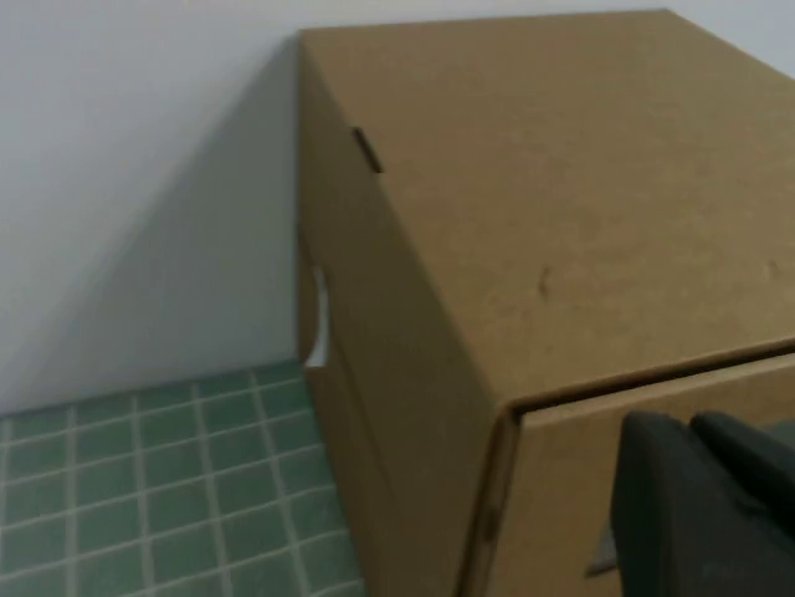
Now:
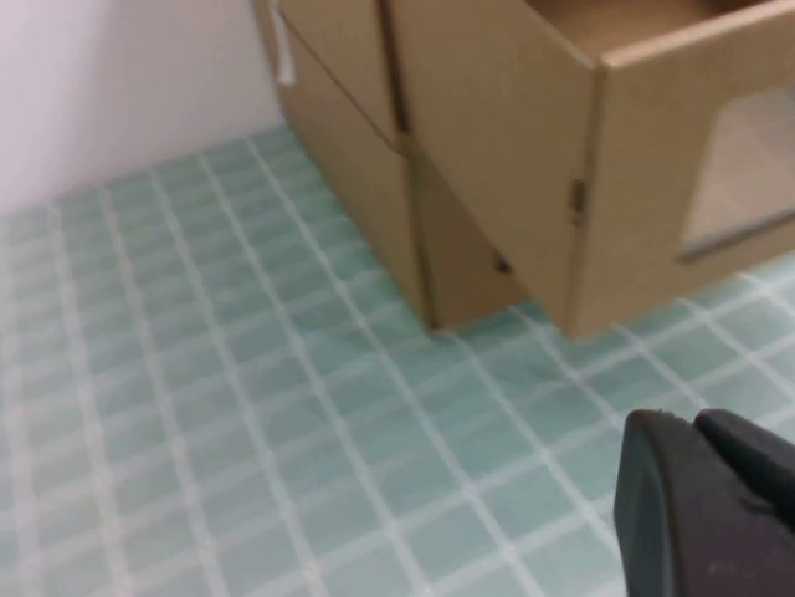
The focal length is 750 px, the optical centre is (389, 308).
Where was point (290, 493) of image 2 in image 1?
out of view
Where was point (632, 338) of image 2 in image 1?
out of view
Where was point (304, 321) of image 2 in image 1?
out of view
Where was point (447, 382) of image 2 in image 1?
out of view
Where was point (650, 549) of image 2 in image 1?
on the gripper
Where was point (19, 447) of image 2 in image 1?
out of view
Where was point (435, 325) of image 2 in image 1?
out of view
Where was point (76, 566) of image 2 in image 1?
out of view
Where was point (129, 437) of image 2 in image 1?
out of view
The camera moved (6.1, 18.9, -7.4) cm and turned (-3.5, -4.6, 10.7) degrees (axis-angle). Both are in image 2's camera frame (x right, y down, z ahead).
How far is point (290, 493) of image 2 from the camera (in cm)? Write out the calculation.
Match in image 1: out of view, so can't triangulate
Estimated depth ≈ 44.3 cm
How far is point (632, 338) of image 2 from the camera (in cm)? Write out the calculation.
Match in image 1: out of view, so can't triangulate
Estimated depth ≈ 48.2 cm
